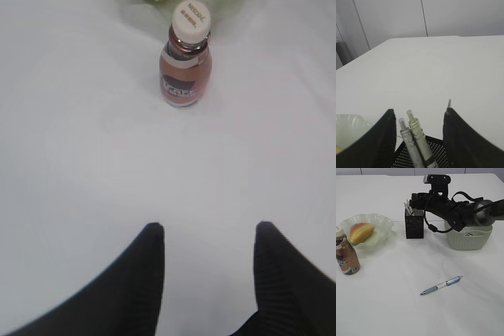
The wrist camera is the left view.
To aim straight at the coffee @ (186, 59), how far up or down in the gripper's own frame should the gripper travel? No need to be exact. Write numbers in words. Up by four centimetres
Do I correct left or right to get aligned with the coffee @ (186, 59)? Left
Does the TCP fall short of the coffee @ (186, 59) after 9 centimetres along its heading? Yes
